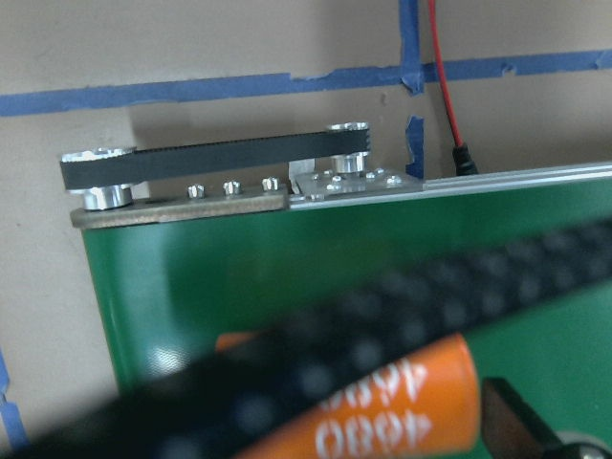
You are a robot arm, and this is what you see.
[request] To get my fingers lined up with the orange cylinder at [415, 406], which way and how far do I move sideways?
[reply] 2.1 cm right, more or less.
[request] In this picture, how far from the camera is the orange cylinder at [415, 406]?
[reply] Approximately 13.9 cm.
